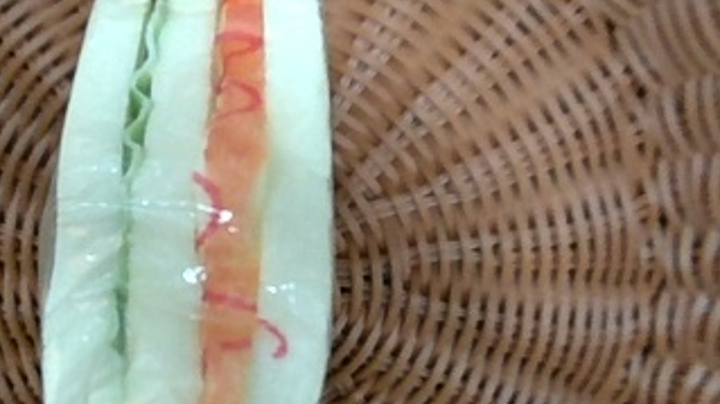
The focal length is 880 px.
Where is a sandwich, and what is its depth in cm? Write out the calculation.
Position in the image: (190, 321)
Endpoints: (41, 337), (330, 337)
Apparent size = 330 - 41 = 289 px
Real size ≈ 4.8 cm
Distance from the camera = focal length × real size / apparent size = 880 × 4.8 / 289 = 14.6 cm
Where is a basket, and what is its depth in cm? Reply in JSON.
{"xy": [603, 95], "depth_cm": 22.1}
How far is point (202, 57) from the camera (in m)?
0.162
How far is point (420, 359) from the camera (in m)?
0.238
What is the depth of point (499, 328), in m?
0.235
